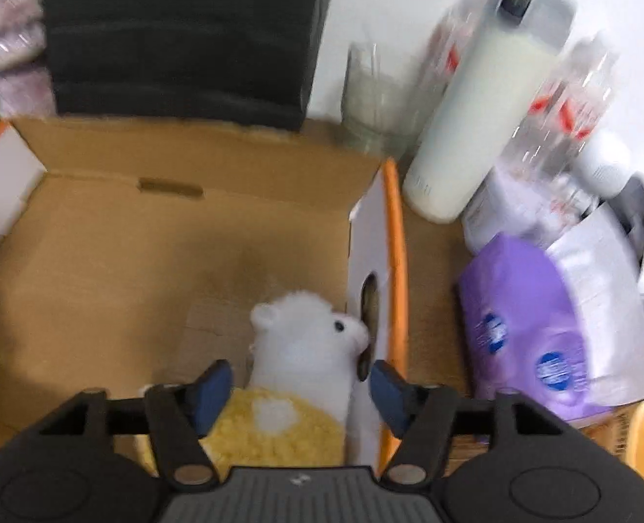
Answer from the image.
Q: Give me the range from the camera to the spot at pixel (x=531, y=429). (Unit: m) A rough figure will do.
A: about 0.07 m
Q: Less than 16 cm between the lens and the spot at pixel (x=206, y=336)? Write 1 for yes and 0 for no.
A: 0
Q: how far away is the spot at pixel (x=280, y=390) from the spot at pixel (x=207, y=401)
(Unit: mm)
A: about 70 mm
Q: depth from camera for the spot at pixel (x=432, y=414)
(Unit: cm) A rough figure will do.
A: about 8 cm
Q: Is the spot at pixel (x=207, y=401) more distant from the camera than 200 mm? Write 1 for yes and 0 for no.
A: 0
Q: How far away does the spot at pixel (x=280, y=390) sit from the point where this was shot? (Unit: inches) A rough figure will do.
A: about 6 in
